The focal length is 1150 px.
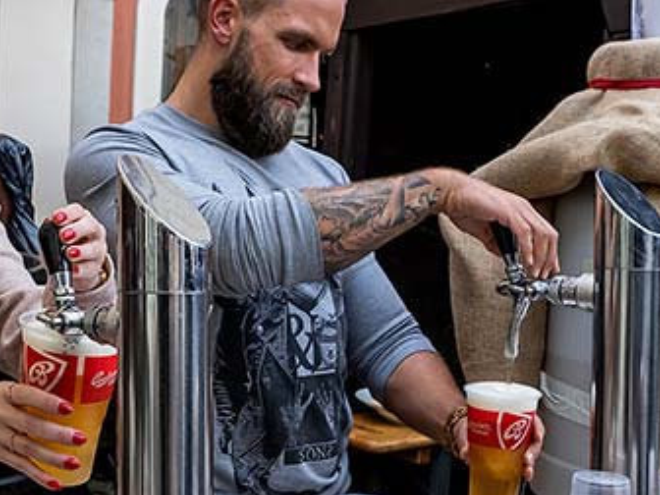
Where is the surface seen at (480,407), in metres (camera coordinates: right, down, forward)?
(0.19, 0.21, 1.51)

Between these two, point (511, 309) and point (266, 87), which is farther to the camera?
point (266, 87)

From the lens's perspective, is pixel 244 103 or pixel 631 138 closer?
pixel 631 138

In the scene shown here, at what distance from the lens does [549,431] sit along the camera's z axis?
1.61 meters

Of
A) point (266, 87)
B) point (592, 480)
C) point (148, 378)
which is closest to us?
point (148, 378)

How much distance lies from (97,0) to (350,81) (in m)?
6.32

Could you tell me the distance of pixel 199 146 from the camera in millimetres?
2161

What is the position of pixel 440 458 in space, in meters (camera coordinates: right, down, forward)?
(0.34, 0.66, 3.66)

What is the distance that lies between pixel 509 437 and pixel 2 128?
8.45 metres

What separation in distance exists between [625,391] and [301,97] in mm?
1094

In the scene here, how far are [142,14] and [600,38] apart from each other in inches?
277

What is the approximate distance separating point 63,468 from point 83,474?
0.06 ft

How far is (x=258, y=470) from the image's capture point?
1961mm

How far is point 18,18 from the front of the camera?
30.8 feet

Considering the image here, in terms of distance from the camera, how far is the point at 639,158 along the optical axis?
151 centimetres

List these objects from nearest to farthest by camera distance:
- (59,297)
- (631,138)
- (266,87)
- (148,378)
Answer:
1. (148,378)
2. (59,297)
3. (631,138)
4. (266,87)

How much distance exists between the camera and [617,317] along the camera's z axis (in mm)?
1327

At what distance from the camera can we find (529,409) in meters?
1.49

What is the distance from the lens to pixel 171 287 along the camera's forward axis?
820 mm

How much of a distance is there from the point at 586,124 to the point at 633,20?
1.70 m

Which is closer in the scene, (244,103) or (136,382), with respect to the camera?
(136,382)

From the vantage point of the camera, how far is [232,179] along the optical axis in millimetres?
2134

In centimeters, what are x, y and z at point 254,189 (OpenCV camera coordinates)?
(-14, -11, 216)
